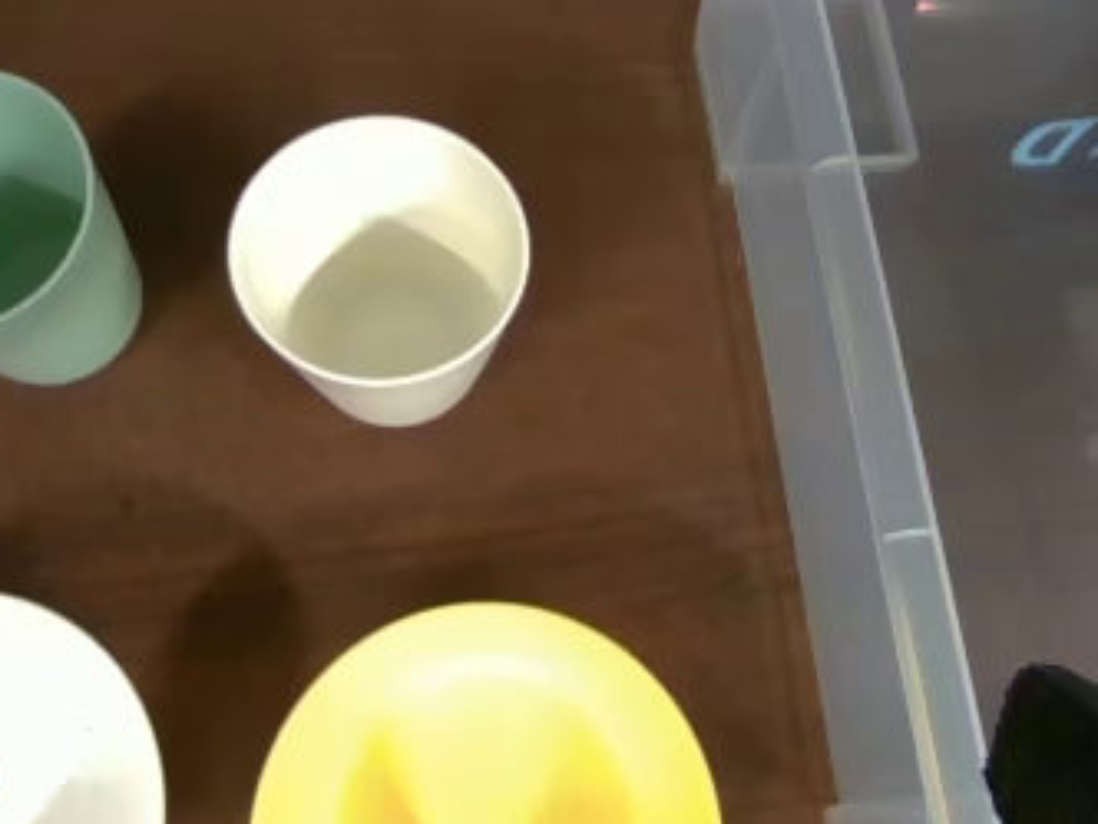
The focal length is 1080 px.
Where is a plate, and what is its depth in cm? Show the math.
Position in the image: (484, 799)
Opposite edges: (266, 774), (706, 774)
Span in pixels = 706 - 266 = 440 px
Real span: about 11.5 cm
Distance from the camera = focal length * real span / span in pixels = 1080 * 11.5 / 440 = 28.2 cm
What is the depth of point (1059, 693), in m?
0.087
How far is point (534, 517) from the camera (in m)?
0.342
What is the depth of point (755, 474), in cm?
34.7
